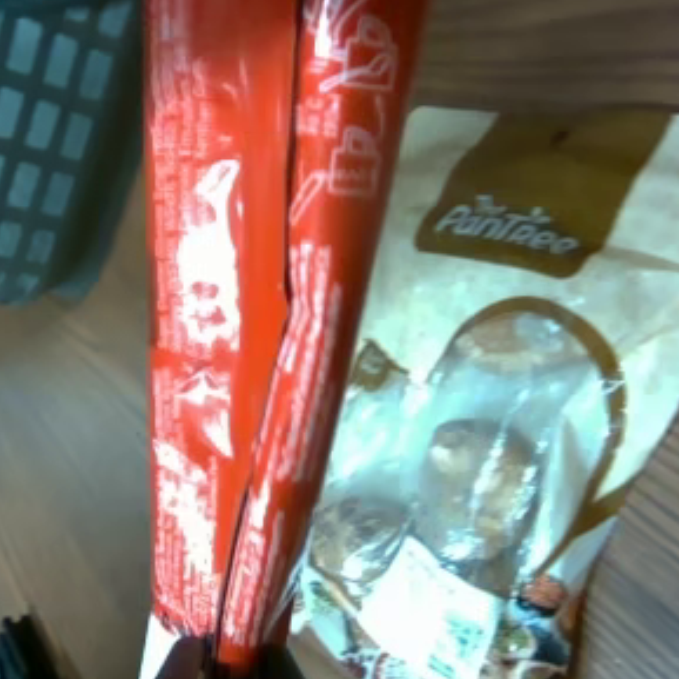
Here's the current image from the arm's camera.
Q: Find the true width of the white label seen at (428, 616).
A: Around 45 millimetres, I'd say.
